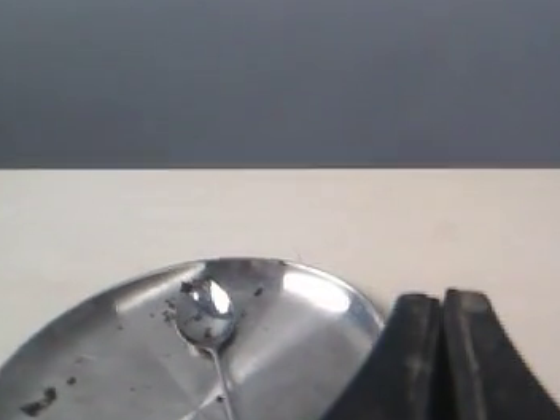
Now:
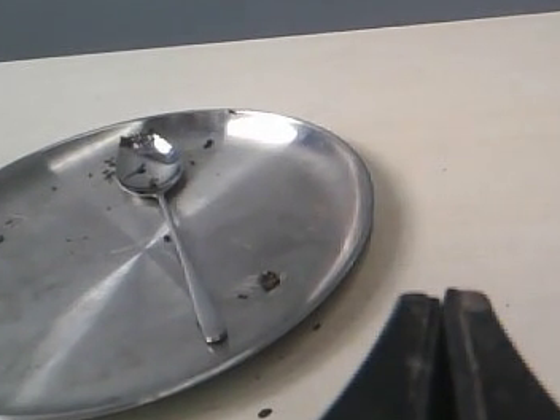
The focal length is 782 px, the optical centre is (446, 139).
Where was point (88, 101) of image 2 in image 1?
[151, 225]
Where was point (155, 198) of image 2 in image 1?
[209, 352]
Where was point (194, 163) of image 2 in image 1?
[245, 313]
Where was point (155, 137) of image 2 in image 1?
[212, 284]
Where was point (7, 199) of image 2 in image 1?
[78, 338]
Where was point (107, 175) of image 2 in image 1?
[166, 318]
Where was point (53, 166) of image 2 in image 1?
[120, 304]
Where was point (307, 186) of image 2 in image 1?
[347, 356]
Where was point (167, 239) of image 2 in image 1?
[220, 400]
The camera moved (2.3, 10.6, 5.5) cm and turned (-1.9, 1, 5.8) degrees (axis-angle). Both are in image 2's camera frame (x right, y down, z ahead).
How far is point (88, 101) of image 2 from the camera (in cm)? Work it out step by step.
Match in image 1: (151, 225)
Lens distortion: small
With the camera's turn undone = (151, 225) rotated by (1.9, -1, -5.8) degrees = (145, 229)
Shift in y = 229 - 101 = 128 px
Pixels from centre = 229 - 139 = 90 px
Depth = (focal length * move down - pixels from centre * move ahead) / shift = (782 * 10.6 - 90 * 5.5) / 128 = (8289.2 - 495) / 128 = 7794.2 / 128 = 60.9 cm
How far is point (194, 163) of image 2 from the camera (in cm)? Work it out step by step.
Match in image 1: (245, 313)
Lens distortion: small
With the camera's turn undone = (245, 313) rotated by (1.9, -1, -5.8) degrees = (249, 307)
Shift in y = 307 - 163 = 144 px
Pixels from centre = 307 - 139 = 168 px
Depth = (focal length * move down - pixels from centre * move ahead) / shift = (782 * 10.6 - 168 * 5.5) / 144 = (8289.2 - 924) / 144 = 7365.2 / 144 = 51.1 cm
